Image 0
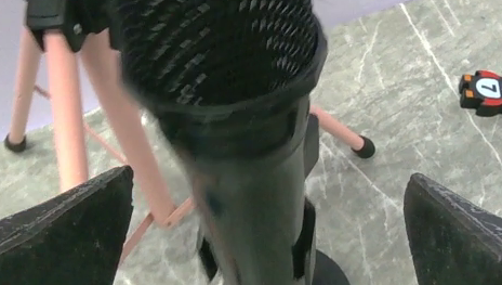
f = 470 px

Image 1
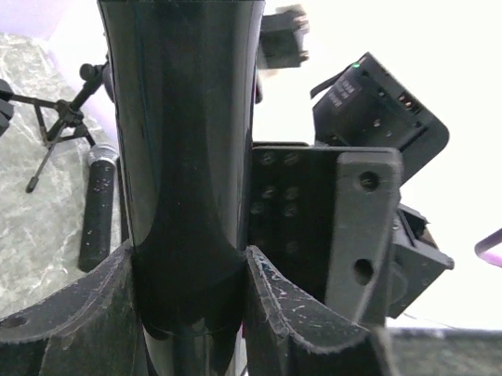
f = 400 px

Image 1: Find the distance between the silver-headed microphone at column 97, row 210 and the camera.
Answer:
The camera is 55.2 cm from the silver-headed microphone at column 97, row 210.
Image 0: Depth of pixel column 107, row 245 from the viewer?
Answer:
Somewhere near 13.3 cm.
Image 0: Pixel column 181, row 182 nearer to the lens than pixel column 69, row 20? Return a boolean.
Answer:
false
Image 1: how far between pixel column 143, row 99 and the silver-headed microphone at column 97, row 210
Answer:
It's about 50.2 cm.
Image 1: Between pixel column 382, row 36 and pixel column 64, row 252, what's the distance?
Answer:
They're about 53.8 cm apart.
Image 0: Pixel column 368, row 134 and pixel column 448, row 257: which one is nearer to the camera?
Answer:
Pixel column 448, row 257 is closest.
